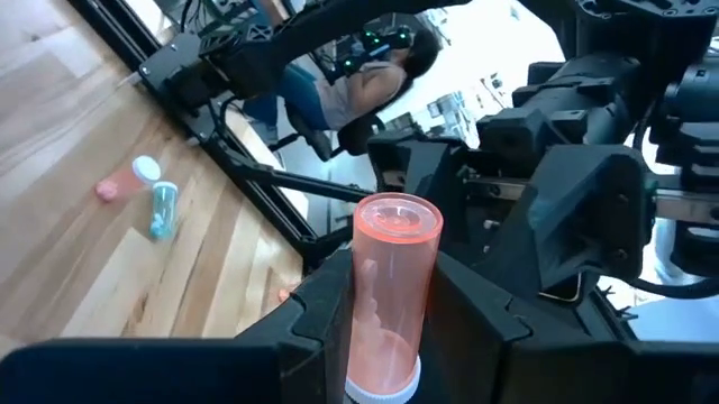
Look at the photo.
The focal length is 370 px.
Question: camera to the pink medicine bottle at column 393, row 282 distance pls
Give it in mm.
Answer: 95

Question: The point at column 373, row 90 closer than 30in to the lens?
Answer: no

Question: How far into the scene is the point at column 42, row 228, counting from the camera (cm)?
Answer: 30.3

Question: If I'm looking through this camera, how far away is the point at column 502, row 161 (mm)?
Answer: 182

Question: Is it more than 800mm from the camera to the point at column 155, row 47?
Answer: no

